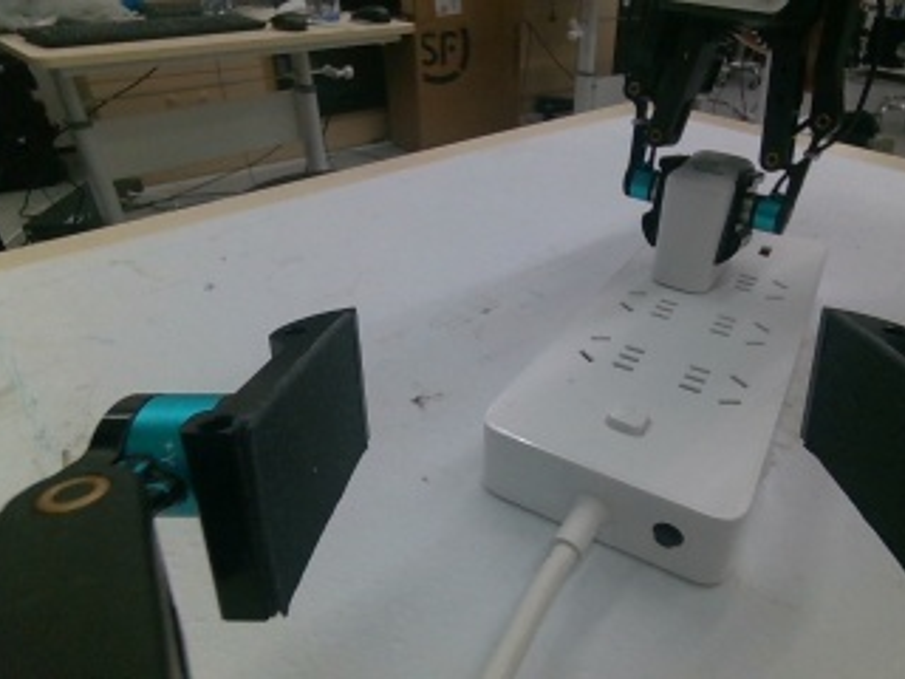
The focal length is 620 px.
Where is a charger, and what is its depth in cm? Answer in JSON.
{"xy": [697, 224], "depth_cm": 26.0}
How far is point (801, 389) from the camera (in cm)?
26.7
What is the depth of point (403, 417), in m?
0.244
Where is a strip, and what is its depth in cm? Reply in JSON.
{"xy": [668, 397], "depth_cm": 21.2}
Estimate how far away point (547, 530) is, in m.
0.200
